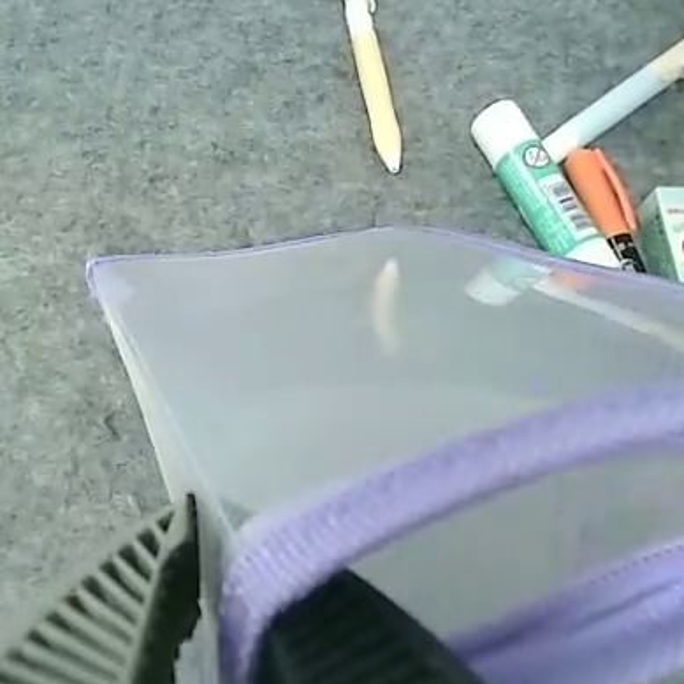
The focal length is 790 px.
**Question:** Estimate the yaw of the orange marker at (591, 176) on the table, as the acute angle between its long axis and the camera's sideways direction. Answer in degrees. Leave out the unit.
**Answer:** 71

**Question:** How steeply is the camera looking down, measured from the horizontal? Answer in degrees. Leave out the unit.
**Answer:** 64

